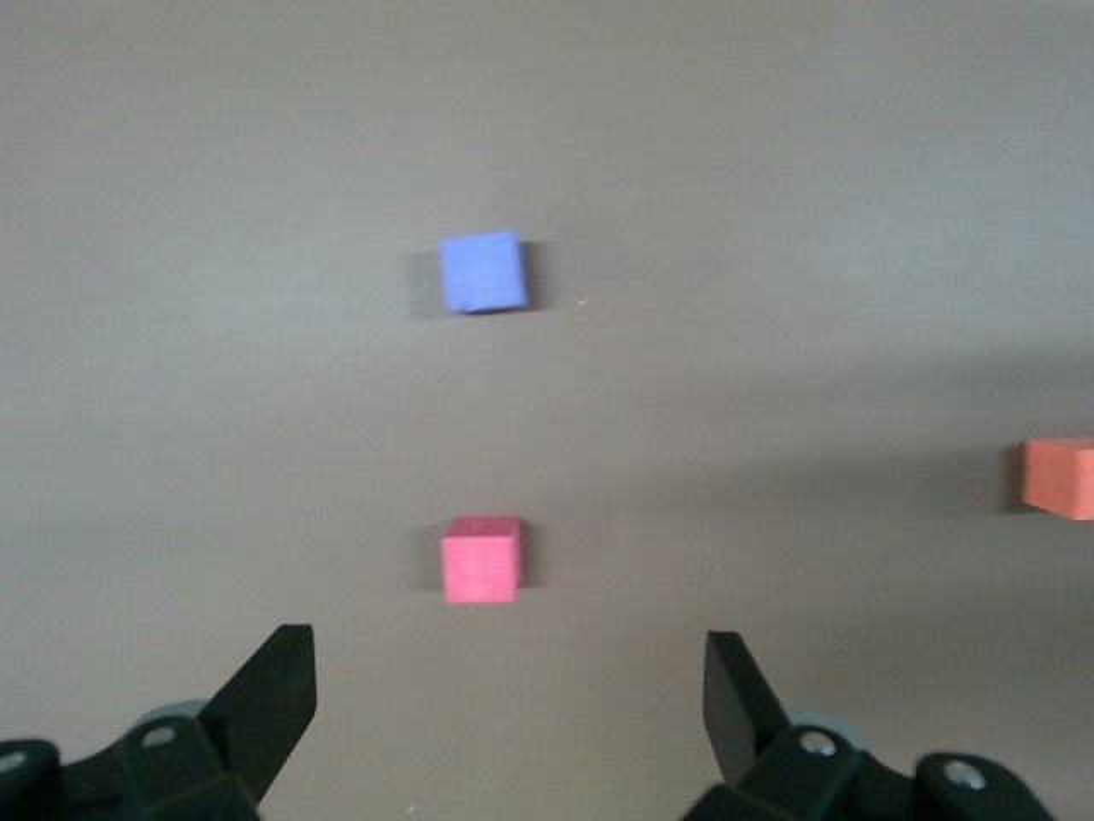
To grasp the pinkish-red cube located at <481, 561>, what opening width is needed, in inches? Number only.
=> 3
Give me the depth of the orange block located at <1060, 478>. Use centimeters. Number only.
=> 56
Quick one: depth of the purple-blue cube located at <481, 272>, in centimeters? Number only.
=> 53
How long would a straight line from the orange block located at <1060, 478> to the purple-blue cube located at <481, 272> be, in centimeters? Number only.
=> 52
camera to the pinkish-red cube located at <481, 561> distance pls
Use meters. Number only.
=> 0.57
